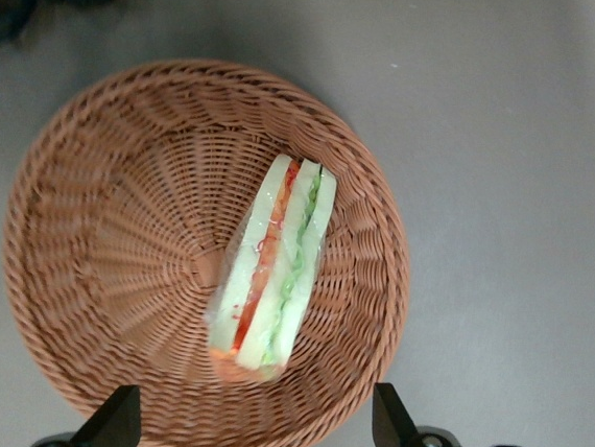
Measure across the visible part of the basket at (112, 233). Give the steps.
Real size ~ 28.2 cm
Opposite edges: (29, 152), (386, 370)
Apparent size = sqrt((386 - 29)**2 + (370 - 152)**2) = 418 px
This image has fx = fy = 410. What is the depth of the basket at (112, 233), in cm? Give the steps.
Depth = focal length * real size / apparent size = 410 * 28.2 / 418 = 27.7 cm
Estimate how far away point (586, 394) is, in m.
0.327
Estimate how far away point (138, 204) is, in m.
0.304
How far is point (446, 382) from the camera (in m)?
0.334
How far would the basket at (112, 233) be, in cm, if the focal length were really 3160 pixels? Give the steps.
Depth = focal length * real size / apparent size = 3160 * 28.2 / 418 = 213.2 cm
